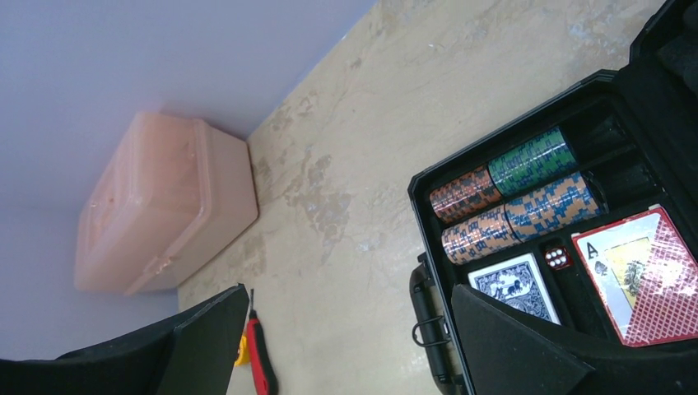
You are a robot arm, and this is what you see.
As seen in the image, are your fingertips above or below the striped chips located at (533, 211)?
below
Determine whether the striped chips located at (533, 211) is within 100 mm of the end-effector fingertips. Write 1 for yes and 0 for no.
0
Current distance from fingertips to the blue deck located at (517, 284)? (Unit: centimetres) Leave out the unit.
24.0
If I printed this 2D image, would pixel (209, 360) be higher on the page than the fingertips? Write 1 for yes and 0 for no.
0
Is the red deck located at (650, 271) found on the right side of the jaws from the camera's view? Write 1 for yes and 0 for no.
1
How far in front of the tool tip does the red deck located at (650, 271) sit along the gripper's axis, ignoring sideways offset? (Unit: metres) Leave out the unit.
0.073
